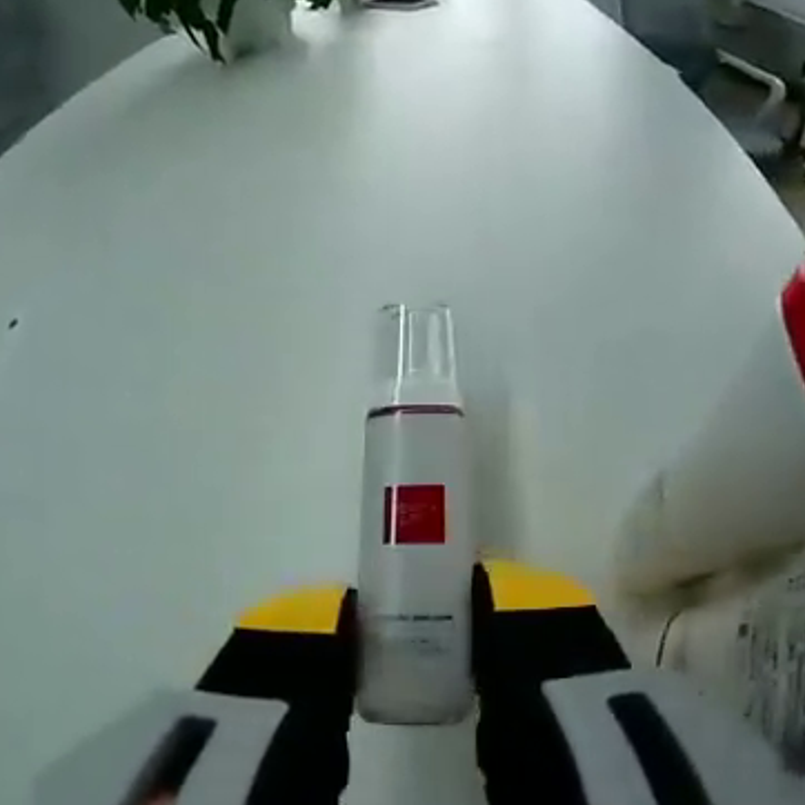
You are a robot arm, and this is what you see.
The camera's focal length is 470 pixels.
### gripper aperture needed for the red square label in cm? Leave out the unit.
1.4

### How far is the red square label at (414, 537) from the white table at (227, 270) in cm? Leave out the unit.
22.5

